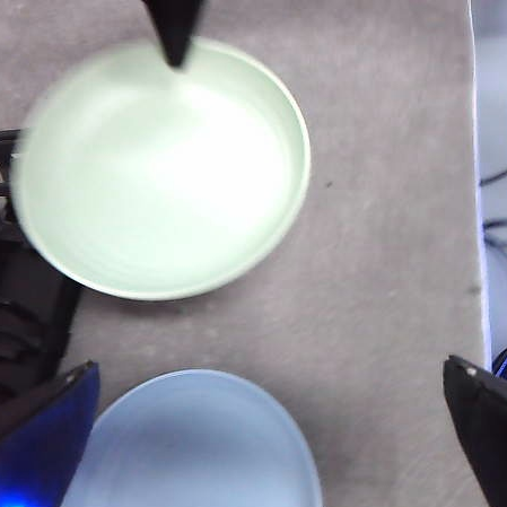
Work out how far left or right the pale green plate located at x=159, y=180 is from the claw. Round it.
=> left 8 cm
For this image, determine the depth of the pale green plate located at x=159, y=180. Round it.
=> approximately 38 cm
